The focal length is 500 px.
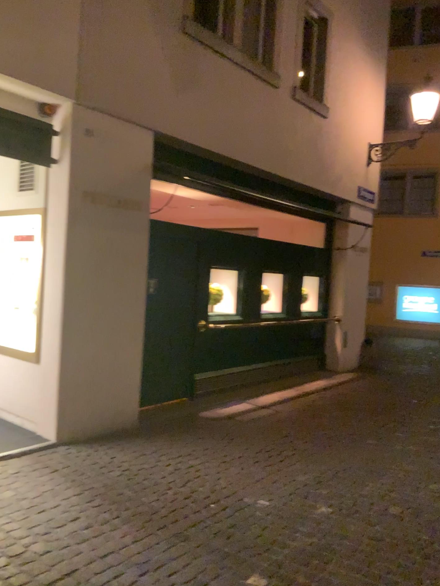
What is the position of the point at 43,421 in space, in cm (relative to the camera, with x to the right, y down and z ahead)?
(-162, 118, 459)

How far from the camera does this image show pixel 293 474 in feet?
13.7

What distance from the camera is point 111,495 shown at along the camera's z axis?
142 inches

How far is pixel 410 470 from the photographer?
4305mm

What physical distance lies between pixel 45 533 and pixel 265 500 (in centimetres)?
152

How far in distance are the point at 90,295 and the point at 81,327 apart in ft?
1.04

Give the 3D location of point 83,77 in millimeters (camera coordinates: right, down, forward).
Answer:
(-1237, -1947, 4496)

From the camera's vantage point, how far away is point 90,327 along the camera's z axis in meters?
4.76

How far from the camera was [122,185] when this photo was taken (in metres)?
4.96

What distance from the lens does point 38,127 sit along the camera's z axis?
4.39 meters

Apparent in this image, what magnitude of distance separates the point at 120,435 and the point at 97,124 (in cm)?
297

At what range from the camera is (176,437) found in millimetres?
4920

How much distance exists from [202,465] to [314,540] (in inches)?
53.6

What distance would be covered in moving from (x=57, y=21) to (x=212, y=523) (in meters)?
4.14

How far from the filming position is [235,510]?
3519mm

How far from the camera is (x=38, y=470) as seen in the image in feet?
12.9

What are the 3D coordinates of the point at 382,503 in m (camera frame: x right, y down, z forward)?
(1.19, 1.54, 3.68)

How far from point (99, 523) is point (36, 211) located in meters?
2.81
